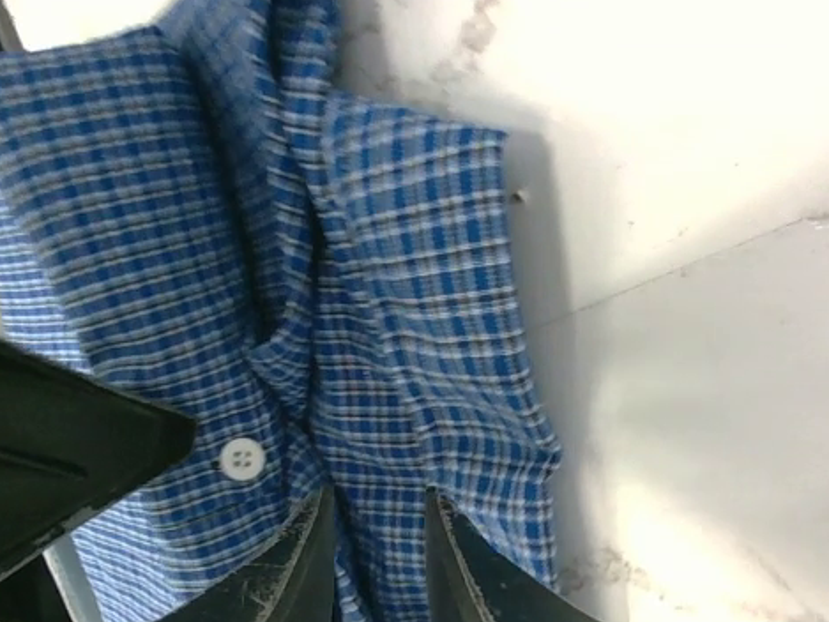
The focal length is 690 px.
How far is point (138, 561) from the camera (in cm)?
21.5
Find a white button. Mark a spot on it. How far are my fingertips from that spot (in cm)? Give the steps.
Where the fingertips would meet: at (378, 510), depth ≈ 14.9 cm
White button: at (243, 456), depth ≈ 20.4 cm
Forward = object depth - fingertip depth = 20.4 - 14.9 = 5.5 cm
Right of the fingertips ≈ -4.1 cm
Down from the fingertips ≈ -0.8 cm
Straight-line distance = √(forward² + right² + down²) = √(5.5² + (-4.1)² + (-0.8)²) = 6.9 cm
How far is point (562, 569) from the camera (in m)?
0.178
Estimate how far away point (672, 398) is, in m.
0.138
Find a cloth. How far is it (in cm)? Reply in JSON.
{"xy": [267, 251], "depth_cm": 19.6}
